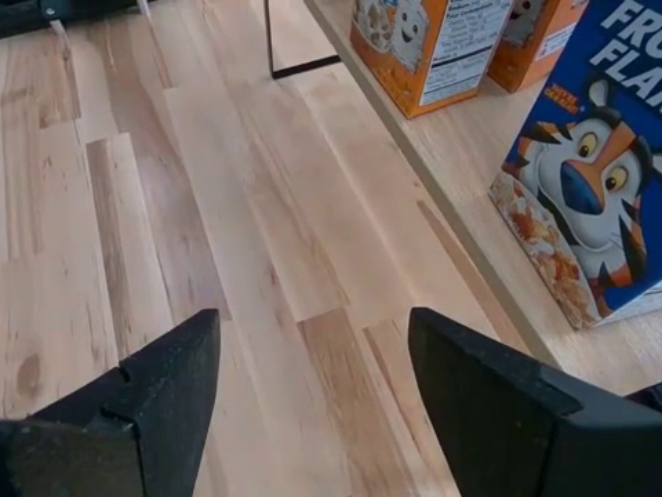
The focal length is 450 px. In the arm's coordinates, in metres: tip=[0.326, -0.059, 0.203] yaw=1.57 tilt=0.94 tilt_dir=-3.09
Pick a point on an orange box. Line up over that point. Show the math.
Orange box: pixel (424, 40)
Where the gripper would land: (316, 460)
Offset right in the picture ≈ 0.054 m
Offset up in the picture ≈ 0.142 m
Picture right, in the arm's axes = (cos(yaw), sin(yaw)) = (cos(1.57), sin(1.57)) = (0.001, 1.000)
Picture up, in the arm's axes = (-sin(yaw), cos(yaw)) = (-1.000, 0.001)
Move = offset right × picture right + offset up × picture up = 0.054 × (0.001, 1.000) + 0.142 × (-1.000, 0.001) = (-0.142, 0.054) m
Target = tip + move = (0.326, -0.059) + (-0.142, 0.054) = (0.184, -0.005) m
Distance to move = √((-0.142)² + 0.054²) = 0.152 m
Lined up before the move (within 0.02 m)? 0.152 ≥ 0.02, so no
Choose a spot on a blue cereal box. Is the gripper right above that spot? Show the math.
Blue cereal box: pixel (602, 187)
Where the gripper would land: (316, 460)
Offset right in the picture ≈ 0.093 m
Offset up in the picture ≈ 0.050 m
Picture right, in the arm's axes = (cos(yaw), sin(yaw)) = (cos(1.57), sin(1.57)) = (0.001, 1.000)
Picture up, in the arm's axes = (-sin(yaw), cos(yaw)) = (-1.000, 0.001)
Move = offset right × picture right + offset up × picture up = 0.093 × (0.001, 1.000) + 0.050 × (-1.000, 0.001) = (-0.050, 0.093) m
Target = tip + move = (0.326, -0.059) + (-0.050, 0.093) = (0.276, 0.034) m
Distance to move = √((-0.050)² + 0.093²) = 0.106 m
Lined up (within 0.02 m)? 0.106 ≥ 0.02, so no
